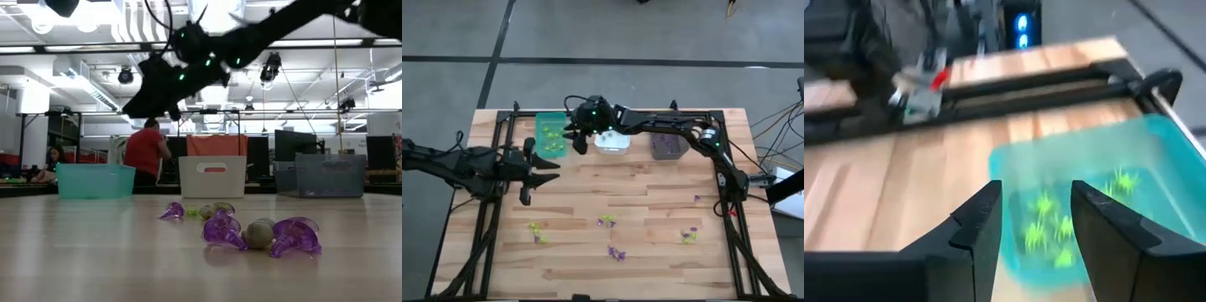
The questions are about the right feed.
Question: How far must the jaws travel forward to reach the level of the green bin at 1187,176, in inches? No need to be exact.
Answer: 6 in

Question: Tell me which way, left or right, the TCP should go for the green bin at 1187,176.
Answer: right

